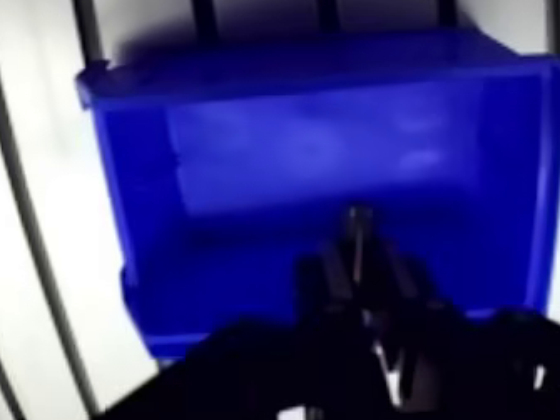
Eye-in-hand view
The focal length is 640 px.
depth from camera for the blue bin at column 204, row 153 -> Roughly 10.9 in.
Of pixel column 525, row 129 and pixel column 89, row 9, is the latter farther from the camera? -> Yes.
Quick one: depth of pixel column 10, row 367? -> Roughly 13.0 in.
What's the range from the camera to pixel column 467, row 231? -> Roughly 11.0 in.
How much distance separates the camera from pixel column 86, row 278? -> Roughly 12.1 in.
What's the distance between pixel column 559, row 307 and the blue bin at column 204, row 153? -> Roughly 7.9 in.
